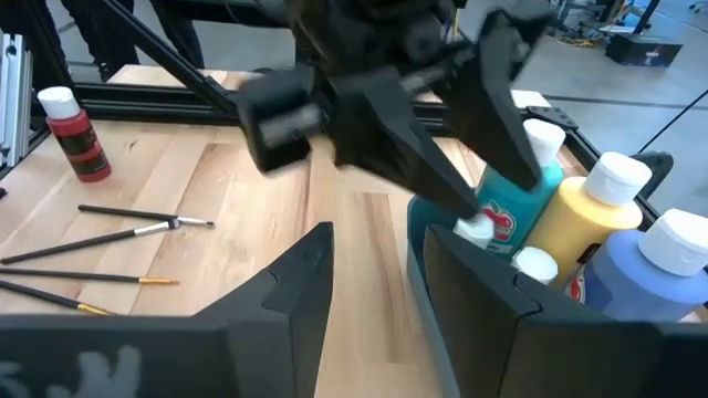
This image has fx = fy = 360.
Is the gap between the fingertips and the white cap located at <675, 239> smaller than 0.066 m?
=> No.
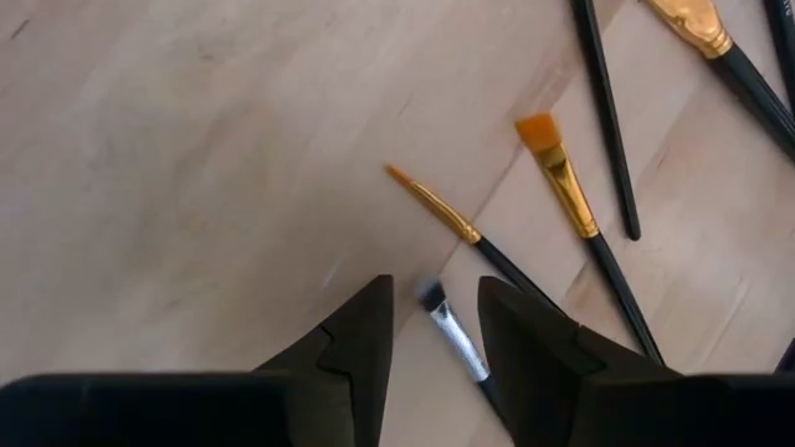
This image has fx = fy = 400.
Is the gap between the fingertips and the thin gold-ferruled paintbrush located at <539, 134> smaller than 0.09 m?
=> Yes.
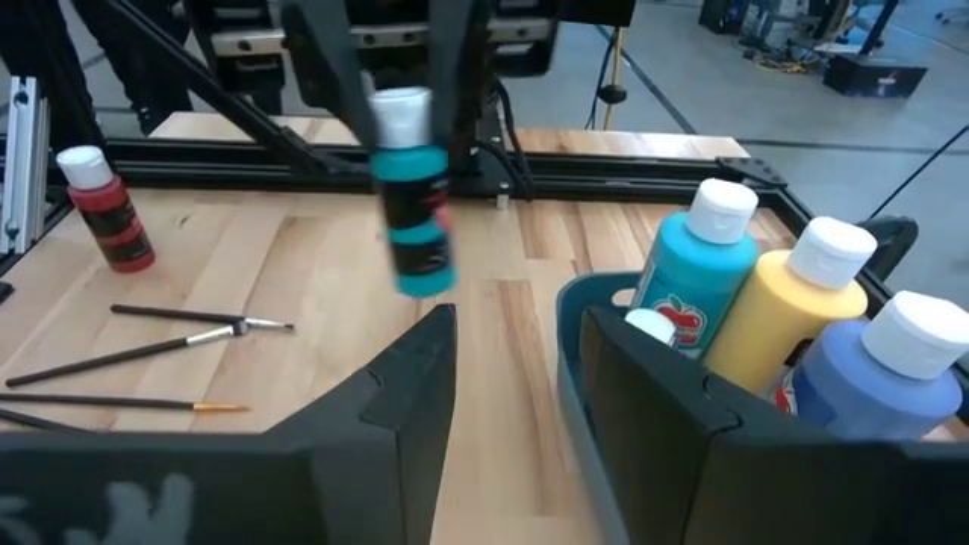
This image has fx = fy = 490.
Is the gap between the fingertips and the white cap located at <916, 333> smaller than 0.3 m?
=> Yes.
